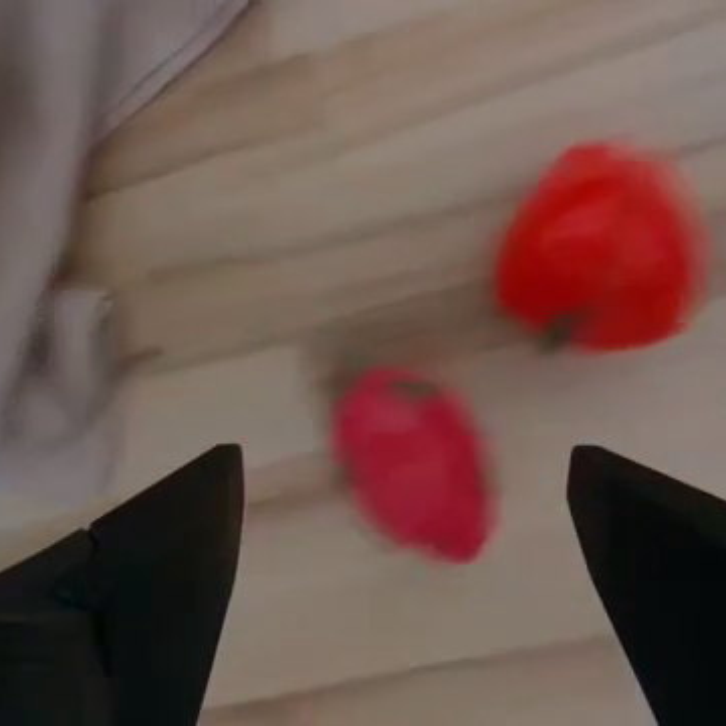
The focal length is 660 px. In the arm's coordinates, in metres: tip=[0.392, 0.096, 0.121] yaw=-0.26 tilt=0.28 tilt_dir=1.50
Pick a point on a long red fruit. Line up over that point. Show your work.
Long red fruit: at (410, 462)
Going straight down, the gripper lands at: (400, 412)
Offset right in the image ≈ 0.003 m
Offset up in the image ≈ -0.015 m
Image right, in the arm's axes = (cos(yaw), sin(yaw)) = (cos(-0.26), sin(-0.26)) = (0.966, -0.257)
Image up, in the arm's axes = (-sin(yaw), cos(yaw)) = (0.257, 0.966)
Move = offset right × image right + offset up × image up = 0.003 × (0.966, -0.257) + (-0.015) × (0.257, 0.966) = (-0.001, -0.015) m
New position = tip + move = (0.392, 0.096) + (-0.001, -0.015) = (0.391, 0.081) m
Distance to move = √((-0.001)² + (-0.015)²) = 0.015 m
Lined up before moving (within 0.02 m)? 0.015 < 0.02, so yes
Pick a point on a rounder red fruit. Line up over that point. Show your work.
Rounder red fruit: at (599, 240)
Going straight down, the gripper lands at: (400, 412)
Offset right in the image ≈ 0.052 m
Offset up in the image ≈ 0.049 m
Image right, in the arm's axes = (cos(yaw), sin(yaw)) = (cos(-0.26), sin(-0.26)) = (0.966, -0.257)
Image up, in the arm's axes = (-sin(yaw), cos(yaw)) = (0.257, 0.966)
Move = offset right × image right + offset up × image up = 0.052 × (0.966, -0.257) + 0.049 × (0.257, 0.966) = (0.063, 0.034) m
New position = tip + move = (0.392, 0.096) + (0.063, 0.034) = (0.455, 0.130) m
Distance to move = √(0.063² + 0.034²) = 0.072 m
Lined up before moving (within 0.02 m)? 0.072 ≥ 0.02, so no
